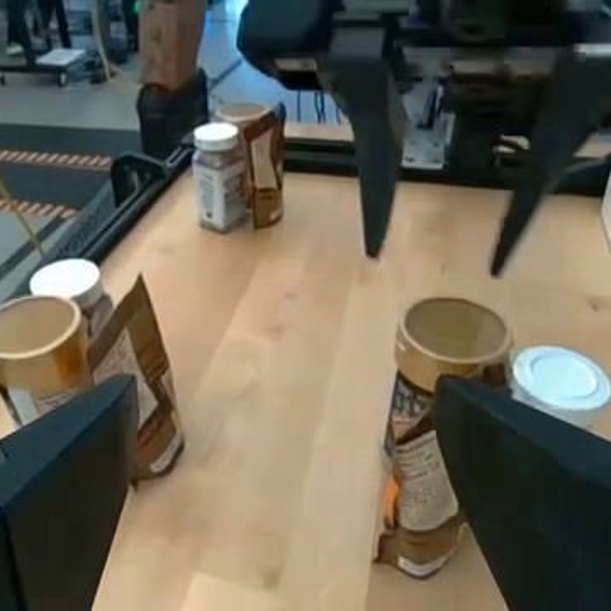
Q1. For alignment with the tan-lidded jar seen at 454,338, what lateral step should the arm take? Answer in a sentence.
A1. In the left-right direction, the tan-lidded jar seen at 454,338 is displaced from the claw by 10 cm right.

Q2. Relative to the TCP, is the white-lidded jar seen at 562,384 off to the right? (yes/no)
A2. Yes

Q3. How much more must the gripper move forward for its fingers to be level with the white-lidded jar seen at 562,384? Answer in a sentence.
A3. The approach-axis offset between the TCP and the white-lidded jar seen at 562,384 is 14 cm.

Q4. Going 33 cm along the direction the fingers point: short of the tan-lidded jar seen at 454,338 still? (yes/no)
A4. No

